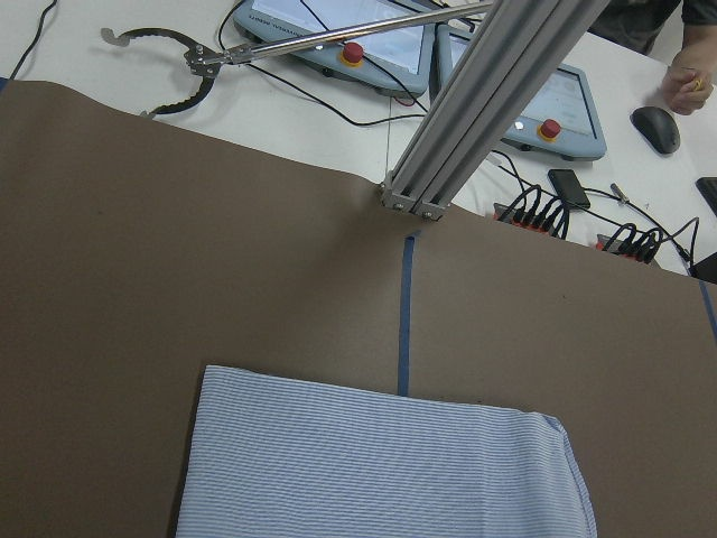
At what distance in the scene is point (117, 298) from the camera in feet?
1.331

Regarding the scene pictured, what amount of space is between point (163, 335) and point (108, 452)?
0.298 ft

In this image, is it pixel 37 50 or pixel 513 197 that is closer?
pixel 37 50

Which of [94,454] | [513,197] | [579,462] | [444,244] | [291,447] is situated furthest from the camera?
[513,197]

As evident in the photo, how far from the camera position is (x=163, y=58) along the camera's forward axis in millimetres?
683

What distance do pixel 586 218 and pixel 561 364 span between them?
36.5cm

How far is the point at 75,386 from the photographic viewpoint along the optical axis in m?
0.366

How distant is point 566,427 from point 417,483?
16.6cm

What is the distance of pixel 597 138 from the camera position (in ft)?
2.810

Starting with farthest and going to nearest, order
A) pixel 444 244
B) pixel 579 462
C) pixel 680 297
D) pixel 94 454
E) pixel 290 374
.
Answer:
pixel 680 297, pixel 444 244, pixel 579 462, pixel 290 374, pixel 94 454

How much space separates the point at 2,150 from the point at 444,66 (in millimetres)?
626

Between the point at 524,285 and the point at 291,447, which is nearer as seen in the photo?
the point at 291,447

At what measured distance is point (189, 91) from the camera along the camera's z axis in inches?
26.40

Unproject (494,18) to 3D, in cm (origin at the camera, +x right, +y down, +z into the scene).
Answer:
(9.8, -18.2, 37.4)

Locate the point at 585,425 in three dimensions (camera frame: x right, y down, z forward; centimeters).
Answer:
(21.3, 14.4, 49.1)

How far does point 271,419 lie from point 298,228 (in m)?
0.183

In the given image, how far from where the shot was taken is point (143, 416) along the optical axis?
1.217 ft

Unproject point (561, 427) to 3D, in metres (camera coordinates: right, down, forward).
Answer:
(0.178, 0.136, 0.457)

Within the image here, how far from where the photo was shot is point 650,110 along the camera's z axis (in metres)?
0.976

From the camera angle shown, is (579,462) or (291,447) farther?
(579,462)

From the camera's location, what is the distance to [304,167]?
533 mm

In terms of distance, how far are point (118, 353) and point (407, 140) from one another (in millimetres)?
517

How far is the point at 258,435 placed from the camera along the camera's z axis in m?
0.387
